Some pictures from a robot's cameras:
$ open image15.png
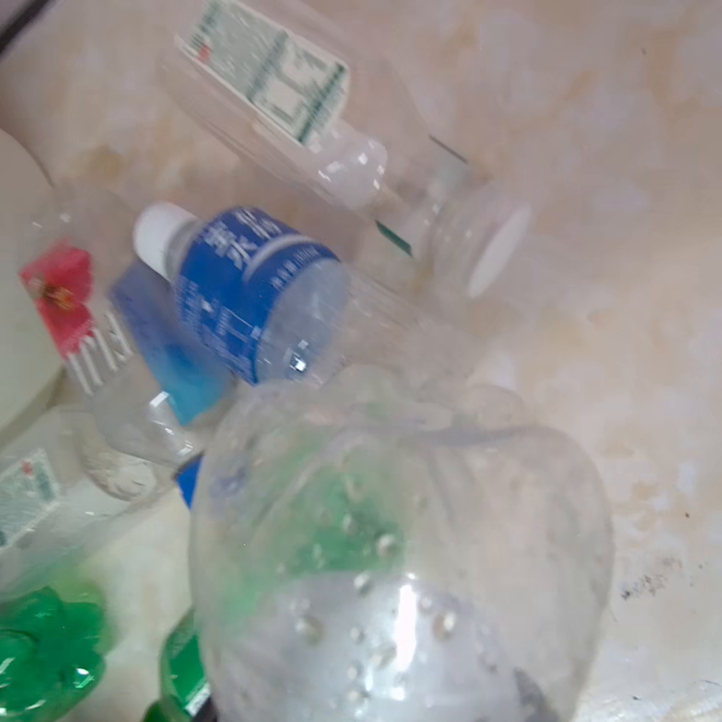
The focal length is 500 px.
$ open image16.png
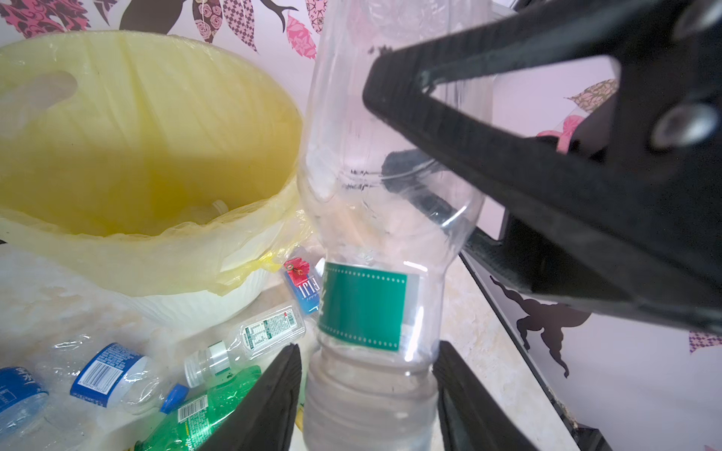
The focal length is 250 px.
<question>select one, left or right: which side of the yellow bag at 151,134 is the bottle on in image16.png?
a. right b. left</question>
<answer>a</answer>
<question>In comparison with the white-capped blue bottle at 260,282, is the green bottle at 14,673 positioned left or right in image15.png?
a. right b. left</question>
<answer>b</answer>
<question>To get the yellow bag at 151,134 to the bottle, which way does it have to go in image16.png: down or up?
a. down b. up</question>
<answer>a</answer>
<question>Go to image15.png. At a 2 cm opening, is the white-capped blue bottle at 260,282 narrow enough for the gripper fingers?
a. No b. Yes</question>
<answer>a</answer>
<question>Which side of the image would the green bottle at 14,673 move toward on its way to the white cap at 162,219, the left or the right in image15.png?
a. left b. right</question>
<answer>b</answer>
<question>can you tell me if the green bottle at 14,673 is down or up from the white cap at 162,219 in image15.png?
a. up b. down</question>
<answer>b</answer>
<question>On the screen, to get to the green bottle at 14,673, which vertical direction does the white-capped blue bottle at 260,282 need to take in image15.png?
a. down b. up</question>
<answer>a</answer>
